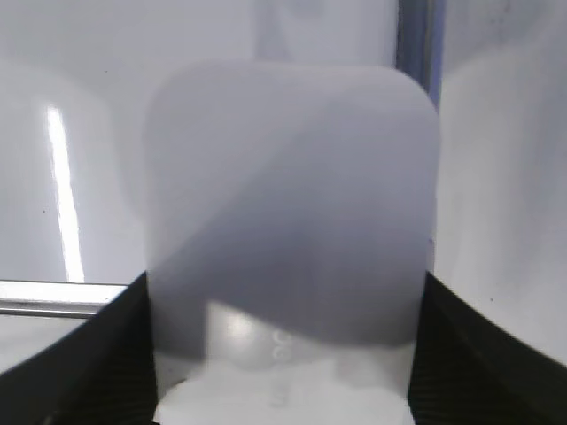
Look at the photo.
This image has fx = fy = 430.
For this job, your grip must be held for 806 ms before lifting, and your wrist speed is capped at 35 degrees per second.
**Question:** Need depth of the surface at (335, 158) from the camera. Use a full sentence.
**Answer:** The distance from the camera to the surface at (335, 158) is 10 centimetres.

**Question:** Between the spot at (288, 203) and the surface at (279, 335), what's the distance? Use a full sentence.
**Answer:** Measured point to point, the spot at (288, 203) and the surface at (279, 335) are 3 centimetres apart.

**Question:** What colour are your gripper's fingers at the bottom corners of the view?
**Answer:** Black

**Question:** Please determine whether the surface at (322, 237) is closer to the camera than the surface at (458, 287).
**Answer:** Yes

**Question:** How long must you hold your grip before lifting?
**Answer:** I must hold my grip for 806 ms before lifting.

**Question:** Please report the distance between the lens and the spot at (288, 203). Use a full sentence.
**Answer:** Relative to the camera, the spot at (288, 203) sits at a depth of 10 centimetres.

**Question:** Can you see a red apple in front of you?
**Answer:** No, there isn't one.

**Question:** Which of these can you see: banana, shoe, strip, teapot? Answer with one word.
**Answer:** Strip

